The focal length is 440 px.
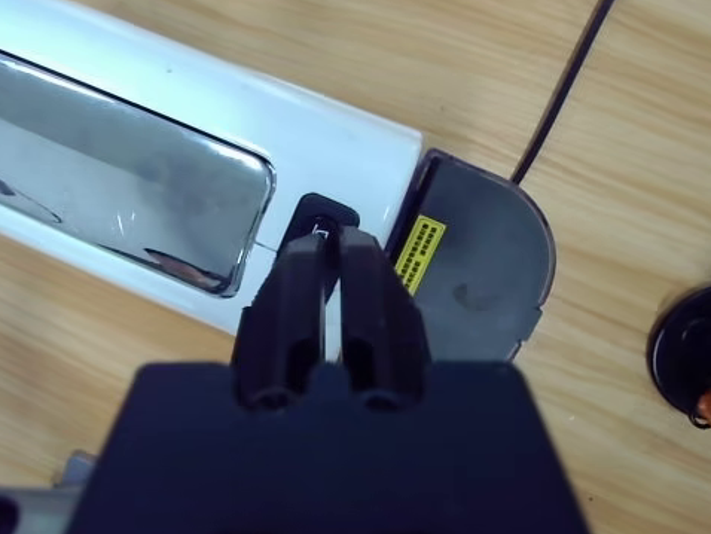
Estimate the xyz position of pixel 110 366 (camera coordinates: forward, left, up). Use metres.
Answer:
(0.406, 0.229, -0.094)

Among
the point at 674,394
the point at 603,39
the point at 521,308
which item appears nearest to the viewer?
the point at 521,308

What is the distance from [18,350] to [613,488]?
1.820 feet

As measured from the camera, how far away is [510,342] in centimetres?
19.5

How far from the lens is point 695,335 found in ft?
1.12

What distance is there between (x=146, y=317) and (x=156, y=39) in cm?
29.0

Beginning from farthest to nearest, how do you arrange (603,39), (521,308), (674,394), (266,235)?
(674,394)
(603,39)
(521,308)
(266,235)

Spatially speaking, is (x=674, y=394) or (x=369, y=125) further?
(x=674, y=394)

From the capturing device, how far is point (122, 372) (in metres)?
0.41

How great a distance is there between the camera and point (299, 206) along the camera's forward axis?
13.7 cm

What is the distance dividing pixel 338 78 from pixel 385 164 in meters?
0.22

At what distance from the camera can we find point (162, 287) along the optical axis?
0.506 feet

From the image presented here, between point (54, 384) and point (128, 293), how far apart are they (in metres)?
0.13

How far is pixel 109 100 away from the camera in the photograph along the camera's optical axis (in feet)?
0.46

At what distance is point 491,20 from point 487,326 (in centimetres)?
24.2

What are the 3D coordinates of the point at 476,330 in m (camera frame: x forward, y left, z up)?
(0.195, -0.053, -0.028)

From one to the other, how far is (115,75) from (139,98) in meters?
0.01

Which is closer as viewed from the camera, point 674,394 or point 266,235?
point 266,235

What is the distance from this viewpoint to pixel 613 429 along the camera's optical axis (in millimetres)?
375

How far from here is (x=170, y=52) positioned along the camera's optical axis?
0.15m

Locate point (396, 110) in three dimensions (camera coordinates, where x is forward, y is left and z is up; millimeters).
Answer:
(337, -31, 120)

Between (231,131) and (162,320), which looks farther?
(162,320)

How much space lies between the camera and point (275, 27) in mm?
332
